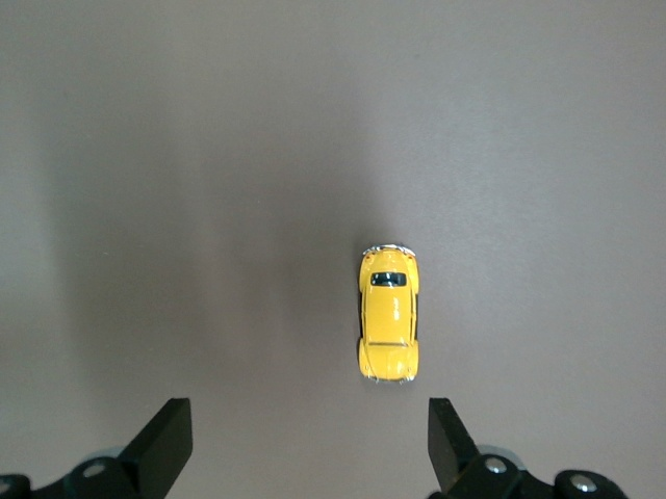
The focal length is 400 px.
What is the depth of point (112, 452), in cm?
38.4
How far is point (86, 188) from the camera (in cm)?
36.2
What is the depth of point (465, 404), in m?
0.343
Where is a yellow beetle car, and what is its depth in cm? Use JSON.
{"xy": [389, 267], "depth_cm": 30.9}
